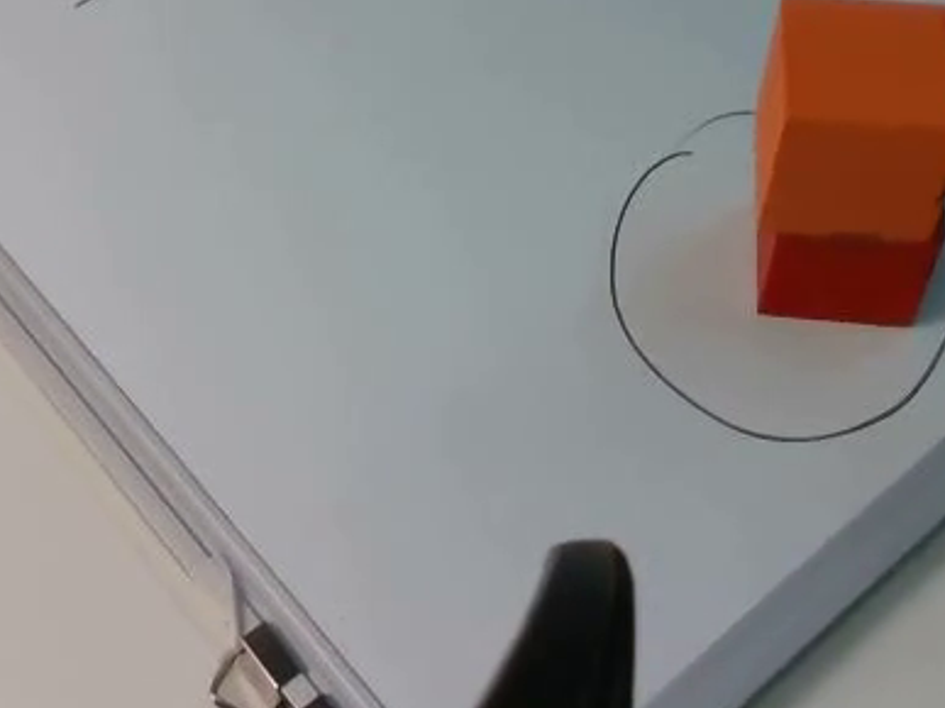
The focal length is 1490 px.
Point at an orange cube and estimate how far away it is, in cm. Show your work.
Position in the image: (865, 111)
Edge pixels: (857, 233), (871, 1)
Size in pixels = √((871 − 857)² + (233 − 1)²) = 232 px
Actual size ≈ 6.6 cm
Depth = focal length × actual size / size in pixels = 1490 × 6.6 / 232 = 42.4 cm
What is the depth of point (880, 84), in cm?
40.8
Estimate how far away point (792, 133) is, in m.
0.403
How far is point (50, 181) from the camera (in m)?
0.506
